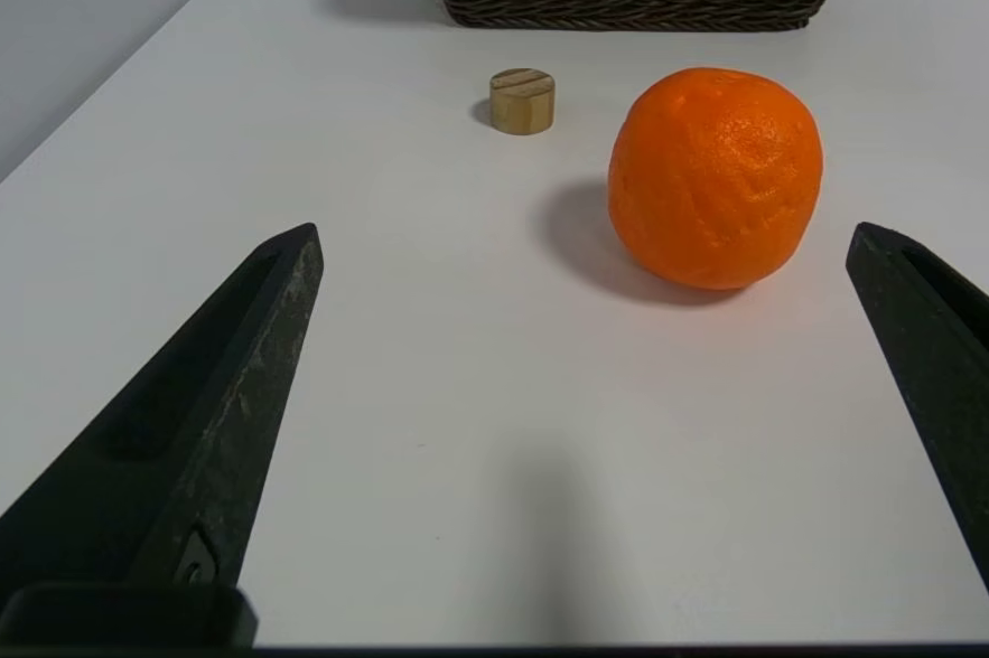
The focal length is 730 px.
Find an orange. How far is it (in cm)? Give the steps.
Position in the image: (716, 178)
Edges: (678, 285), (749, 72)
Apparent span = √((749 − 678)² + (285 − 72)²) = 225 px
True span ≈ 7.6 cm
Depth = focal length × true span / apparent span = 730 × 7.6 / 225 = 24.7 cm
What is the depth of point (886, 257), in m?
0.109
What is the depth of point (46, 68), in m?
0.362
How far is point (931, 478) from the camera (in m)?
0.212
